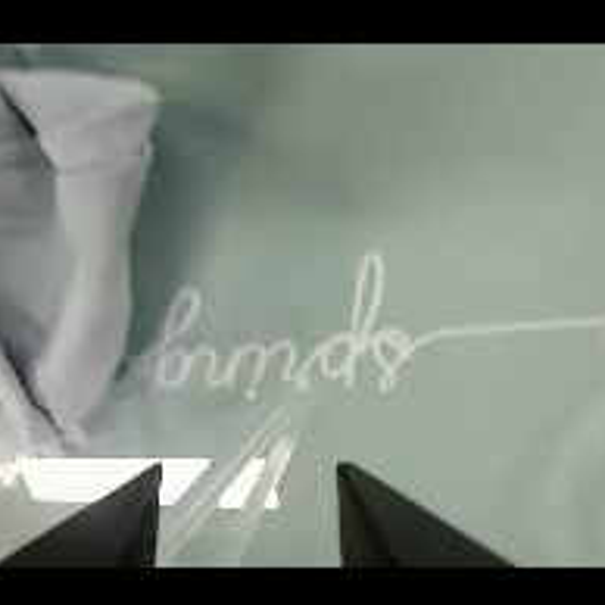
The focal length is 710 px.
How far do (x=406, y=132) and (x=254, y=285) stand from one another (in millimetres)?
70

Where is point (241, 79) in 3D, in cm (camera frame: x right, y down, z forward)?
(-1.8, -6.6, 21.5)

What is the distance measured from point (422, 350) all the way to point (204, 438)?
9.5 centimetres

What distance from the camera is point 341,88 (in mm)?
206

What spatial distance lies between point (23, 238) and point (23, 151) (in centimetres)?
3.2

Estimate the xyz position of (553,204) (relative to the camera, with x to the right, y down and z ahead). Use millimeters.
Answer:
(66, -26, 197)

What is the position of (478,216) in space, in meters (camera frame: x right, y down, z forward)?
(0.049, -0.024, 0.205)

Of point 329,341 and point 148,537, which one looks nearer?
point 148,537

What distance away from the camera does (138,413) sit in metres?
0.278

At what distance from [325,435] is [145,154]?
113 millimetres

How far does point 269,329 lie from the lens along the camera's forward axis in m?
0.242

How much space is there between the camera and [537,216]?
200mm

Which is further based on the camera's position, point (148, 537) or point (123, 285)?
point (123, 285)

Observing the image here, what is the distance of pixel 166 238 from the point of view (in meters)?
0.245

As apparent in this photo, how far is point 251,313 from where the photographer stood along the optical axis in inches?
9.55

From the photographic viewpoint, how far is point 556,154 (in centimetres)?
19.3

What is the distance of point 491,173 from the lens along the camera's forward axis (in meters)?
0.200

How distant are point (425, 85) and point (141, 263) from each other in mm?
113

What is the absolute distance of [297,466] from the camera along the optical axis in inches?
10.22

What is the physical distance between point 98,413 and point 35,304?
53mm
